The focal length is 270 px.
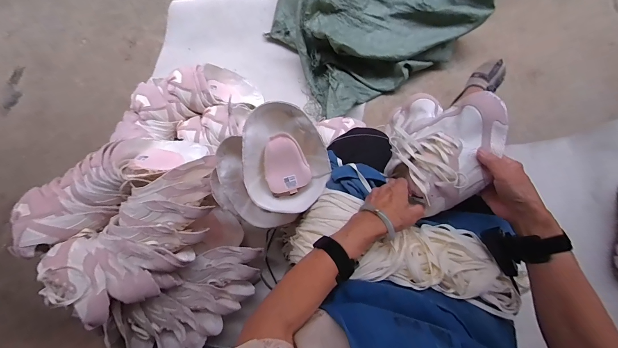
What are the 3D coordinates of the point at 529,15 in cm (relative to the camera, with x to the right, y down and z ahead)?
(85.2, -61.0, 104.9)

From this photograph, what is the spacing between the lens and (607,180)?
87.1 centimetres

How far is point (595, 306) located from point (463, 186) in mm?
200

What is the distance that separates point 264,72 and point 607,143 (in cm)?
117.1

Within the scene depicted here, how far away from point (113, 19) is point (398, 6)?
1.123 metres

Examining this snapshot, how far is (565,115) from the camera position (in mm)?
919

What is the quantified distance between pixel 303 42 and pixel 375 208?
71.0cm

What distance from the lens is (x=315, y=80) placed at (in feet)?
3.149

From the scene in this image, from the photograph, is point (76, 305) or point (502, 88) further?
point (502, 88)

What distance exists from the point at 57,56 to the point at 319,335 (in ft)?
4.635

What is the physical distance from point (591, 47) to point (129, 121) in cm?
157.9

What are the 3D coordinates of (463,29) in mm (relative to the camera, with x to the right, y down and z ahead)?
(506, -473, 892)

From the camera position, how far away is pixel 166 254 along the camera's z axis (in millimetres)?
588

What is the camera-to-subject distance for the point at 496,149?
423 mm

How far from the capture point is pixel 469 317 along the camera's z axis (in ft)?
1.375

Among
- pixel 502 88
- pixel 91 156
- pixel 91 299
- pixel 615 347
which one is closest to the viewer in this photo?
pixel 615 347

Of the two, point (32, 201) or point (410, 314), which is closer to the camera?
point (410, 314)

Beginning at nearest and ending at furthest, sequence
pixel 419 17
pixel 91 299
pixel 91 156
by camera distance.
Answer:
1. pixel 91 299
2. pixel 91 156
3. pixel 419 17

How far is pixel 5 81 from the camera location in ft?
3.493

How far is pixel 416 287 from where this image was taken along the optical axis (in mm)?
439

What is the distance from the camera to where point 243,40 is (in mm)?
1027

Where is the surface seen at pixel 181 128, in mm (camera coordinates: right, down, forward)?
(-379, -136, 809)
